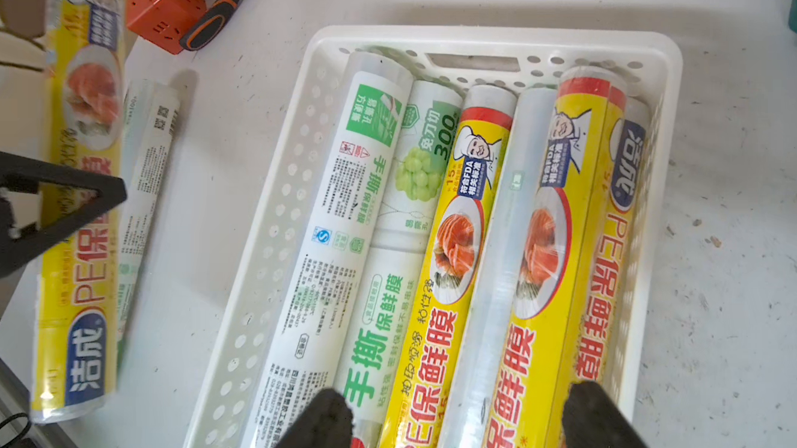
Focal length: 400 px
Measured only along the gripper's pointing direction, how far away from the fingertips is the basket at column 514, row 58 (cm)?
~20.7 cm

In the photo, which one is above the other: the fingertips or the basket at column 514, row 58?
the basket at column 514, row 58

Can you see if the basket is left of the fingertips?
no

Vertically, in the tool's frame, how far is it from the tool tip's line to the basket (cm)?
3.9 cm up

